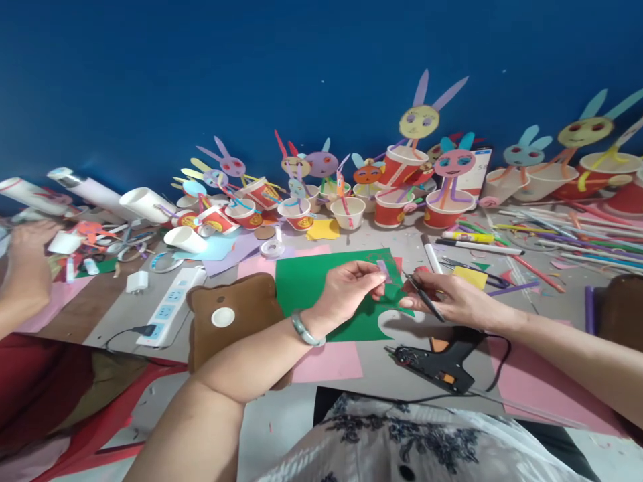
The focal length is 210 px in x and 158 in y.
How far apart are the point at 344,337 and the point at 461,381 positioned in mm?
154

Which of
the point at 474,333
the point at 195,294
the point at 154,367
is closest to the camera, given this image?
the point at 474,333

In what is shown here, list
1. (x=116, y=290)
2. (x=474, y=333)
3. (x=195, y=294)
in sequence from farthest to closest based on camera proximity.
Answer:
1. (x=116, y=290)
2. (x=195, y=294)
3. (x=474, y=333)

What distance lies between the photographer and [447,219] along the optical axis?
40.6cm

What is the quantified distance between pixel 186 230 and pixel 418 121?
52.6cm

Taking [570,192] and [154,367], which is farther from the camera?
[154,367]

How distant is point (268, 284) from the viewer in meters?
0.39

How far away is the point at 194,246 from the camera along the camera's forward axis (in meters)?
0.51

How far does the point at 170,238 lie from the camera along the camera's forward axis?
1.566 feet

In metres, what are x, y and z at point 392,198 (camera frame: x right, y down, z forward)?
(0.142, -0.115, 0.436)

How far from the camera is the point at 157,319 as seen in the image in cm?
39.0

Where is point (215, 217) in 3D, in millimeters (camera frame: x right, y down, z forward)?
(-249, -73, 486)

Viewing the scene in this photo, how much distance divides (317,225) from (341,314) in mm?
294

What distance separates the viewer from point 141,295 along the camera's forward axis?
477mm

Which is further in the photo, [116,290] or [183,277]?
[116,290]

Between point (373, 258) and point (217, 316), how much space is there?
30.5cm

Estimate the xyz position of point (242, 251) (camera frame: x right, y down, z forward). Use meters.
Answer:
(-0.186, 0.033, 0.491)

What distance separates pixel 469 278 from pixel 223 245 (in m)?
0.52

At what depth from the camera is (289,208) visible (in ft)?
1.58

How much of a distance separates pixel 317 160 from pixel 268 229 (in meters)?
0.24

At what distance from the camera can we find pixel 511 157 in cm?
36.7

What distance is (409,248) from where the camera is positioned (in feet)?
1.40

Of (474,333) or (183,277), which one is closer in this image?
(474,333)
